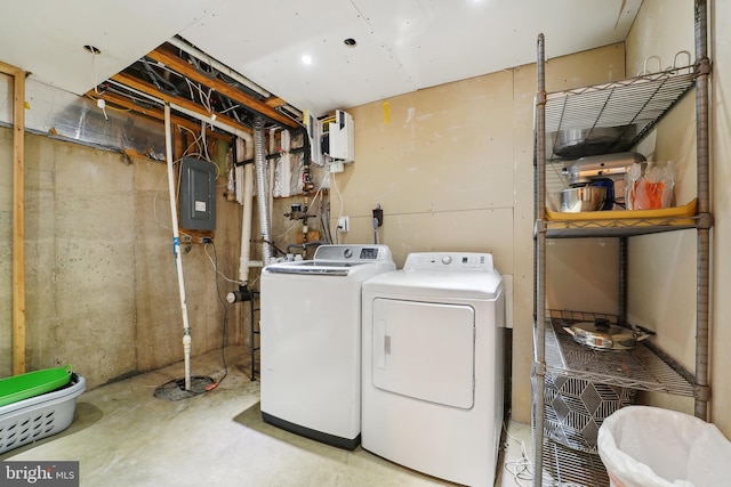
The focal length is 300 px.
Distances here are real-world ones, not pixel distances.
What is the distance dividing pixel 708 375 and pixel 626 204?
615 mm

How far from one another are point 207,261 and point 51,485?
2.04 metres

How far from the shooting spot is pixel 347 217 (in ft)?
8.66

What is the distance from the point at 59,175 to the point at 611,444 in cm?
346

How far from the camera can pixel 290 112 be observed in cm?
283

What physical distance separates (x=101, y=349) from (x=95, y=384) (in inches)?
10.9

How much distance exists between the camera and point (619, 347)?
1.31 metres

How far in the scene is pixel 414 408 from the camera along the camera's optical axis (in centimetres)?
154

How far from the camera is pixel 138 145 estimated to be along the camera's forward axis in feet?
8.87

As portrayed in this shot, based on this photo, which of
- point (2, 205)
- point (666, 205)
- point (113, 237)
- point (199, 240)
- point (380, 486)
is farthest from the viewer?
point (199, 240)

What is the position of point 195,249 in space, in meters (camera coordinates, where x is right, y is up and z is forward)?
(-1.76, -0.06, 3.13)

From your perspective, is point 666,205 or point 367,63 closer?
point 666,205

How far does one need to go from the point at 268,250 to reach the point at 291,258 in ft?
1.48

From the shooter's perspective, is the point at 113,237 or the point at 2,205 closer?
the point at 2,205

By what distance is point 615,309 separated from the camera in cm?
179

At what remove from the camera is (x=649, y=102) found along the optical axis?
125 centimetres

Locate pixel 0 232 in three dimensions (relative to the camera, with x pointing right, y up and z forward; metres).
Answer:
(-2.38, 0.07, 1.96)

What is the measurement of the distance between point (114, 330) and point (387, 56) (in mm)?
3021

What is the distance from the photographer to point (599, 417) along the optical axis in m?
1.51

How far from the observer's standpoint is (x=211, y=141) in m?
3.29

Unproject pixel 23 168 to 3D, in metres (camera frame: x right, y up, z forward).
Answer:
(-2.30, 0.51, 2.03)

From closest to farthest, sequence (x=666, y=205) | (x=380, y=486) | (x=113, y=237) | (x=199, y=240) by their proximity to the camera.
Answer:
(x=666, y=205) < (x=380, y=486) < (x=113, y=237) < (x=199, y=240)

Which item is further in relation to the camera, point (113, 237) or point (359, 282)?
point (113, 237)
